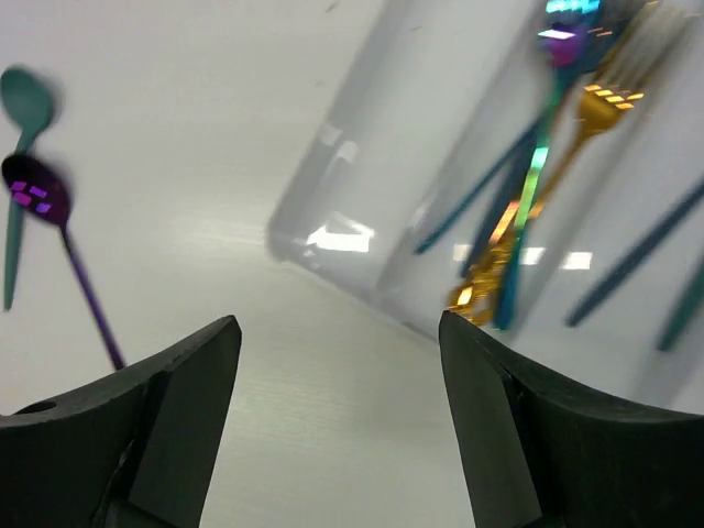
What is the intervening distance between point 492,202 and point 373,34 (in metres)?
0.134

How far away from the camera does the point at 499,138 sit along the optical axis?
0.264 metres

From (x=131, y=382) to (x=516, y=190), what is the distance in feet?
0.777

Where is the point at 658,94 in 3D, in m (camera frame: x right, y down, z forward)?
(0.177, -0.101, 0.250)

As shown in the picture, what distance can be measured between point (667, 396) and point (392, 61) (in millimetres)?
260

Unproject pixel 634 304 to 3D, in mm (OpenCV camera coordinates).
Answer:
(162, 21, 250)

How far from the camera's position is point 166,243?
0.305m

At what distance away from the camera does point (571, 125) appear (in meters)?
0.258

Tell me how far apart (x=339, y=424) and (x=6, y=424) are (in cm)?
24.2

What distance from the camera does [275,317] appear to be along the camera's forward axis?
290 millimetres

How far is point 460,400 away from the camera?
12.4cm

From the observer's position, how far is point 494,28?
266 millimetres

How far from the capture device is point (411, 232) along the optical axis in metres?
0.272

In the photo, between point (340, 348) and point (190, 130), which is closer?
point (340, 348)

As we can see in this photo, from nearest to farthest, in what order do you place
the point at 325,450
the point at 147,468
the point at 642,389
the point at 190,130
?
the point at 147,468 → the point at 642,389 → the point at 325,450 → the point at 190,130

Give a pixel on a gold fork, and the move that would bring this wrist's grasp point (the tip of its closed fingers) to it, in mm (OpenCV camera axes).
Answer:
(600, 110), offset (151, -112, 106)

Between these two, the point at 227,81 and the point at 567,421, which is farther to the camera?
the point at 227,81

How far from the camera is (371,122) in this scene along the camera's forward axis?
279mm
